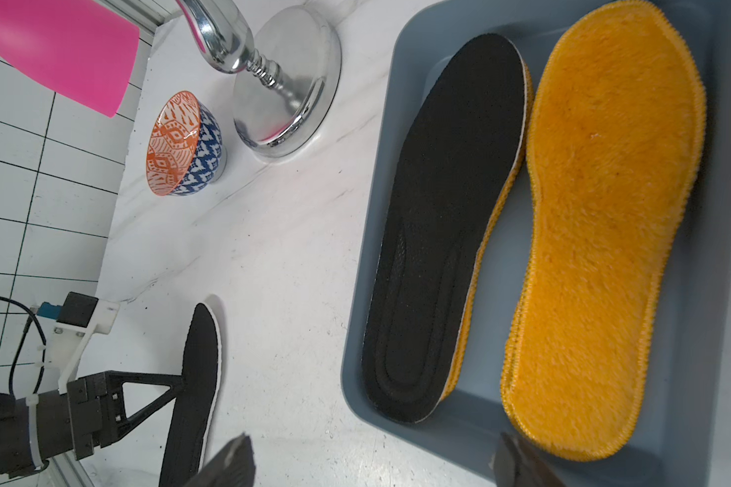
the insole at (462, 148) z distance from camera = 22 cm
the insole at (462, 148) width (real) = 7 cm
